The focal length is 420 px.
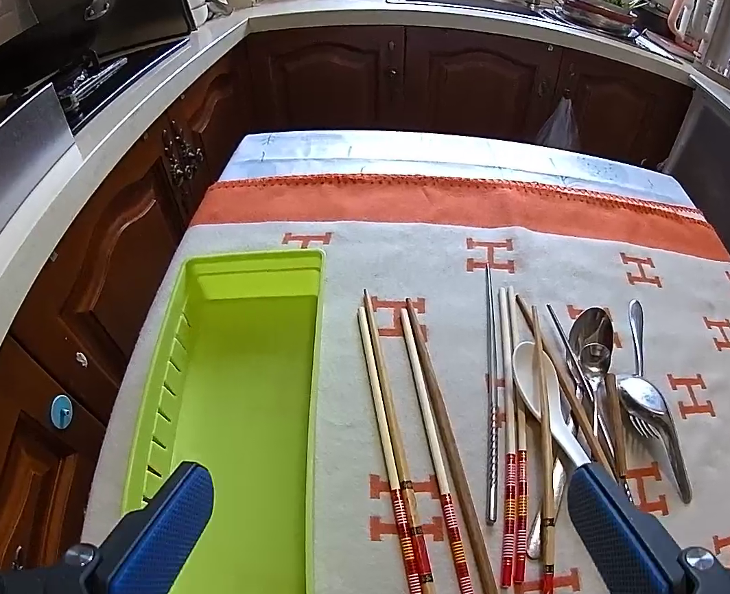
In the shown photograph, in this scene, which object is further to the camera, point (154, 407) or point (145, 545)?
point (154, 407)

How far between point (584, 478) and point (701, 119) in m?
1.096

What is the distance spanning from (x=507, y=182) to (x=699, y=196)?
70.2 cm

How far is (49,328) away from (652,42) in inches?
60.19

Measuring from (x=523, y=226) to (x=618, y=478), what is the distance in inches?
10.28

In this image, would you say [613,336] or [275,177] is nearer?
[613,336]

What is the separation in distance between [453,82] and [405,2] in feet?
0.765

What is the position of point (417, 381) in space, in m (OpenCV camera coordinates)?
(0.037, 0.060, 0.296)

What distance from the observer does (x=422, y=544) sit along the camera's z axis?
0.219 metres

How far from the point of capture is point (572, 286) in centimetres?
36.0

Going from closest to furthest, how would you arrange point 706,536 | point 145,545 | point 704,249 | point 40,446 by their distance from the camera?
point 145,545, point 706,536, point 40,446, point 704,249

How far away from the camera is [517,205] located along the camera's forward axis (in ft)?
1.413

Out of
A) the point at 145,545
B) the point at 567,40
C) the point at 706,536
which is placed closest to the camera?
the point at 145,545

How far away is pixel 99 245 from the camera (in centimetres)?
44.1

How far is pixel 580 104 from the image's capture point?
862 millimetres

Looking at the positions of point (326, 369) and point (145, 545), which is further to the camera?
point (326, 369)

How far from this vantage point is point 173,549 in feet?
0.265

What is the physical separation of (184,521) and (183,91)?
0.681m

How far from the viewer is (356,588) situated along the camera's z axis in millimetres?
205

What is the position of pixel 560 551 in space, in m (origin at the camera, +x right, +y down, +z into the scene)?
(0.124, 0.159, 0.211)

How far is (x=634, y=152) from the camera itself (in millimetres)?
924

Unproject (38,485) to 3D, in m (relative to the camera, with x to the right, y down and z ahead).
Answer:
(-0.336, 0.174, 0.299)

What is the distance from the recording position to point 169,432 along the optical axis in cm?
26.0
